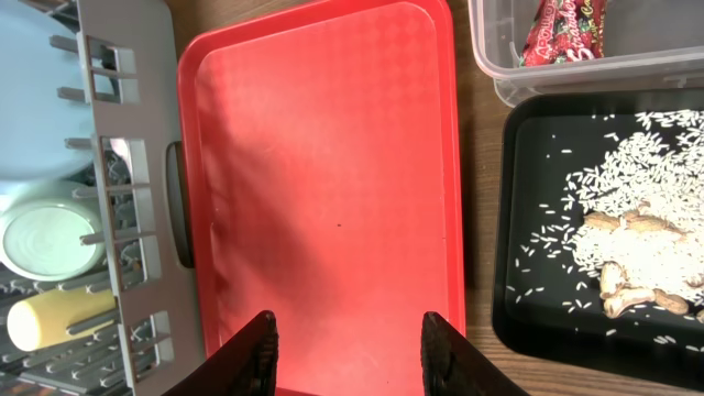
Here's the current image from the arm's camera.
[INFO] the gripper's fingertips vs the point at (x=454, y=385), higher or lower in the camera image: higher
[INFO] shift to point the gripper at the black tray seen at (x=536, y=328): 15 cm right, then 14 cm down
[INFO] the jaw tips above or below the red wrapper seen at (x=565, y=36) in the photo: below
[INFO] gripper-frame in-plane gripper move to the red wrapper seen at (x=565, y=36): 15 cm right, then 7 cm up
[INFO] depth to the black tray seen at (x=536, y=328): 29 cm
